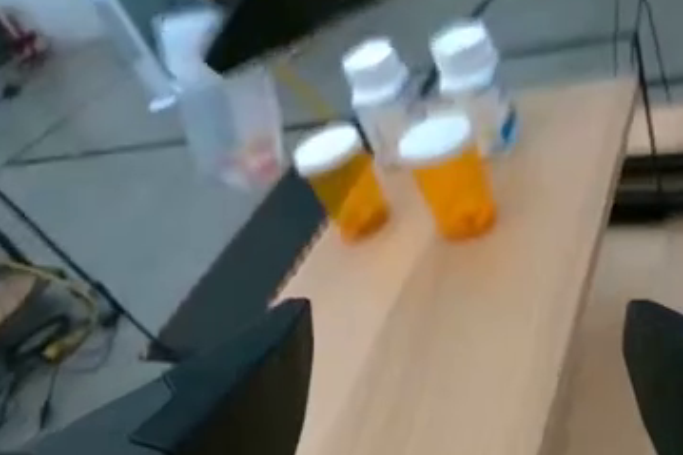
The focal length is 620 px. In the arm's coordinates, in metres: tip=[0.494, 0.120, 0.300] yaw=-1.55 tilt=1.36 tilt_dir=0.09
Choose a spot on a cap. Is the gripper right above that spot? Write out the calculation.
Cap: pixel (377, 73)
Where the gripper would land: below the image
Error right in the image ≈ -0.054 m
Error up in the image ≈ 0.348 m
Image right, in the arm's axes = (cos(yaw), sin(yaw)) = (cos(-1.55), sin(-1.55)) = (0.021, -1.000)
Image up, in the arm's axes = (-sin(yaw), cos(yaw)) = (1.000, 0.021)
Move = error right · image right + error up · image up = -0.054 · (0.021, -1.000) + 0.348 · (1.000, 0.021) = (0.347, 0.061) m
New position = tip + move = (0.494, 0.120) + (0.347, 0.061) = (0.841, 0.181) m
Length of the move = √(0.347² + 0.061²) = 0.352 m
Lined up (within 0.02 m)? 0.352 ≥ 0.02, so no
